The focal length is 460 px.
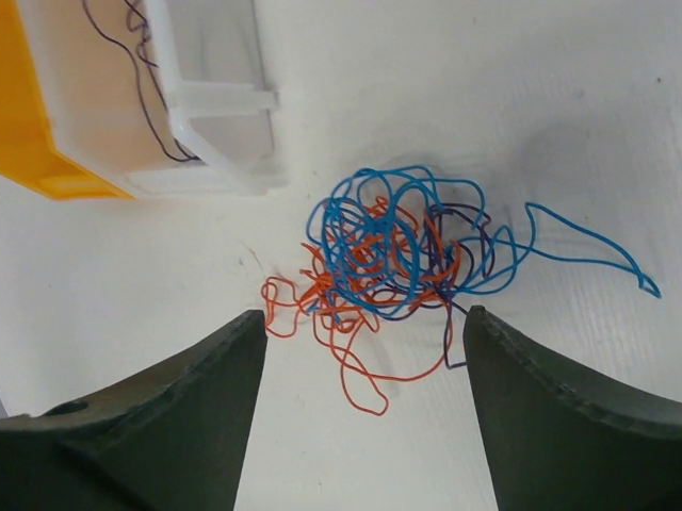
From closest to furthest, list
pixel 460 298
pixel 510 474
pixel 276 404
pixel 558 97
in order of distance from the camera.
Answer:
pixel 510 474, pixel 558 97, pixel 460 298, pixel 276 404

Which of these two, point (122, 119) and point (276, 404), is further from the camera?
point (276, 404)

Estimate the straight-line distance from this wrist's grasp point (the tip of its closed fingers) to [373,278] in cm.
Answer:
10.5

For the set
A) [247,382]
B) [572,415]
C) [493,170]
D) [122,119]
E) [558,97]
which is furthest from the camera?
[122,119]

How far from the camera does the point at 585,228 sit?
0.714 ft

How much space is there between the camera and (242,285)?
36.0 cm

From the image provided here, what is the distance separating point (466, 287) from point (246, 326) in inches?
6.06

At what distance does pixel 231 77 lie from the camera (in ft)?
0.88

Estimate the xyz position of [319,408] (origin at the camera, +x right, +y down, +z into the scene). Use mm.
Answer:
(-16, 117, 351)

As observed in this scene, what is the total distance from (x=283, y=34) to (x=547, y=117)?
0.536 feet

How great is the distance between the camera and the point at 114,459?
0.06 meters

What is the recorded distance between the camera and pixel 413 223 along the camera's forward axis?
26.4 cm

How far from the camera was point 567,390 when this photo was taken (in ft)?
0.25

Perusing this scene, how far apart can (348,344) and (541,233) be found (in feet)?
0.49

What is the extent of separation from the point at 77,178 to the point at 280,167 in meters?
0.17

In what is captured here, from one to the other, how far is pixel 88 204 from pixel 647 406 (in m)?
0.47

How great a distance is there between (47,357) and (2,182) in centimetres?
21.5

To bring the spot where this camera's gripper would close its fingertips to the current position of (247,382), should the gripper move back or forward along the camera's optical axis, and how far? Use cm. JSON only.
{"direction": "back", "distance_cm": 2.3}

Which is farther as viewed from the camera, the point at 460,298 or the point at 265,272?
the point at 265,272

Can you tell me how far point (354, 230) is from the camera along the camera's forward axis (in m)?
0.25

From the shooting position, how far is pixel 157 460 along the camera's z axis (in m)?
0.07

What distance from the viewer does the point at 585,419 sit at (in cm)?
6.4

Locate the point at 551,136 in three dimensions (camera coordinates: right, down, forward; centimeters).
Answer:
(10.2, -5.7, 21.6)

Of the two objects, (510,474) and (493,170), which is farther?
(493,170)

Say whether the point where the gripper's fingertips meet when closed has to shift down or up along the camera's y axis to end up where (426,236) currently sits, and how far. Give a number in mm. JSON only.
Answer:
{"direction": "up", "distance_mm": 30}

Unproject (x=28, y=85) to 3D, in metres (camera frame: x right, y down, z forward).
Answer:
(-0.245, -0.134, 0.375)

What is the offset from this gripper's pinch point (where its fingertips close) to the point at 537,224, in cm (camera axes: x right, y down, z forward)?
(9.3, -3.5, 8.0)
